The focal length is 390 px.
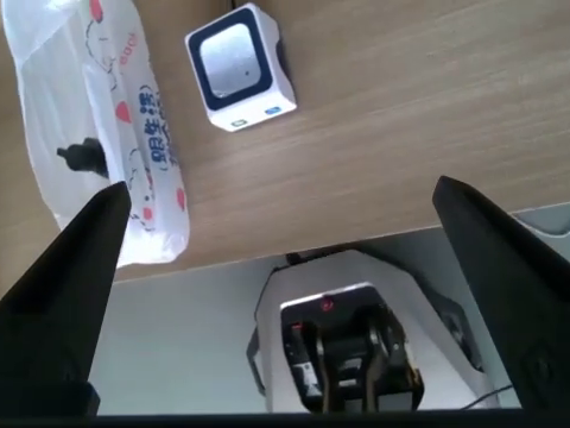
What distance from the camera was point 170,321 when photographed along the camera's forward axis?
1.402 meters

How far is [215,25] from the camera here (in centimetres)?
42.8

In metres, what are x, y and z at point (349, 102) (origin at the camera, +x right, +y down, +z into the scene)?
(0.073, -0.127, 0.449)

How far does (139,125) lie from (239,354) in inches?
40.74

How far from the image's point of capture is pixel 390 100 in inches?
17.13

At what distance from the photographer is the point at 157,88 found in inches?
20.68

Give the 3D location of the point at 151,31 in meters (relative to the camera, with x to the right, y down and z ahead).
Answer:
(-0.191, -0.262, 0.538)

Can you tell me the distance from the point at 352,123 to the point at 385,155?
0.052 metres

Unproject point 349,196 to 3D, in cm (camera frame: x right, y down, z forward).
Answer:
(7.4, -2.0, 45.6)

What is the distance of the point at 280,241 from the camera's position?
0.486 m

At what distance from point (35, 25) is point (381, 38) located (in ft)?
1.359

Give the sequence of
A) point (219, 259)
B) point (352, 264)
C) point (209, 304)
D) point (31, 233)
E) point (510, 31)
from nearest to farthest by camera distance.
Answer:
1. point (510, 31)
2. point (219, 259)
3. point (31, 233)
4. point (352, 264)
5. point (209, 304)

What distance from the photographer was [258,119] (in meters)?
0.471

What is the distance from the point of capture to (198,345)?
53.73 inches

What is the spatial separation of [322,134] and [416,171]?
0.112m

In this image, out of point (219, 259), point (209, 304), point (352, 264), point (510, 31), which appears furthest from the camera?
point (209, 304)

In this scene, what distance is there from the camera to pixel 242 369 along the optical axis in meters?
1.317

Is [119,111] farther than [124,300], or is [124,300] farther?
[124,300]

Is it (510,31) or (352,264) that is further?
(352,264)

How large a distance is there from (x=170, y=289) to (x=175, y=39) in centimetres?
105.0

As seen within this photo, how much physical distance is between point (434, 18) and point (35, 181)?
2.094 feet

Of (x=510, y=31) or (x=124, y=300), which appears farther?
(x=124, y=300)

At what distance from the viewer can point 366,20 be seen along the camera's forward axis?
0.438m
